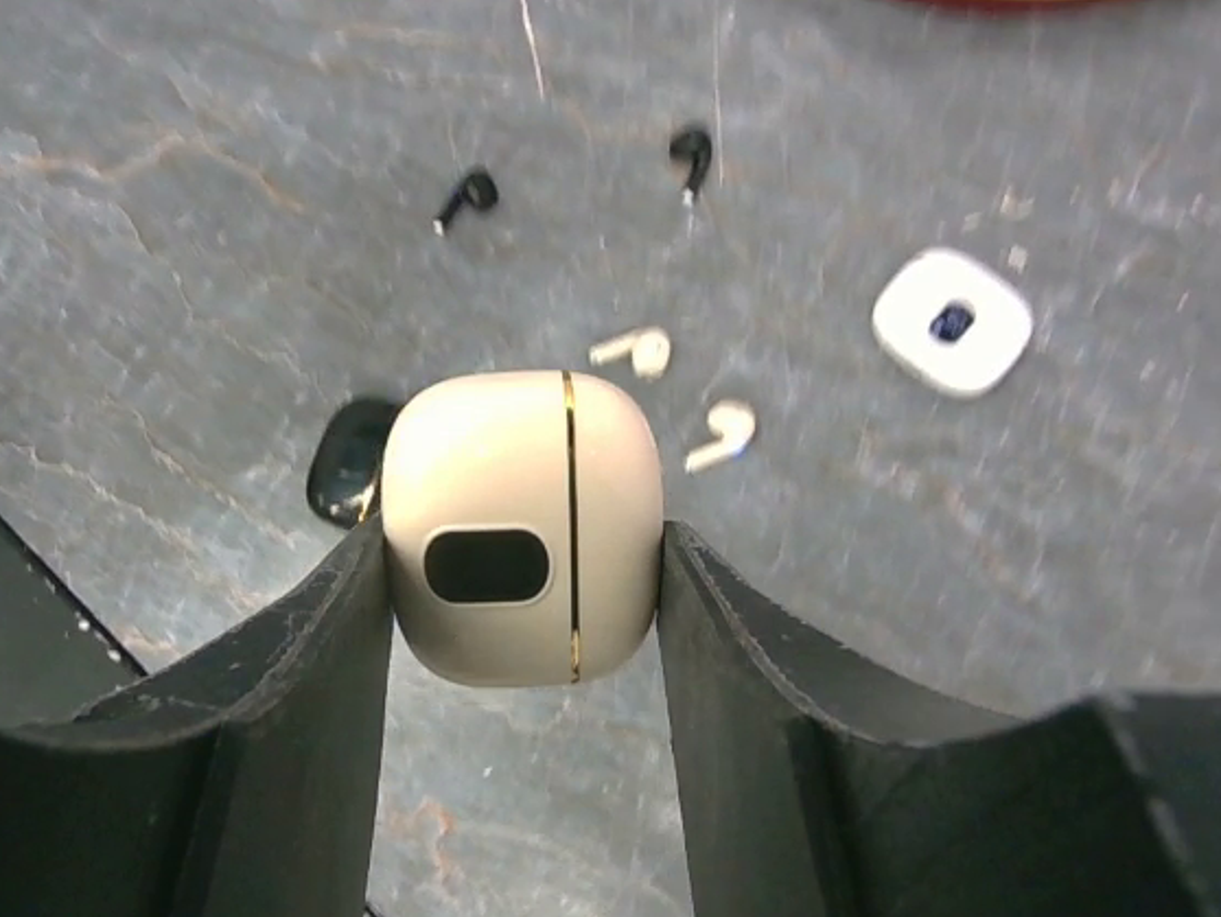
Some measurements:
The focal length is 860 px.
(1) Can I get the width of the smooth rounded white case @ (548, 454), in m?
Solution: About 0.04 m, judging by the image.
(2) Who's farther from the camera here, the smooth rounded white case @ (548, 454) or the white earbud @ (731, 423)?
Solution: The white earbud is further away.
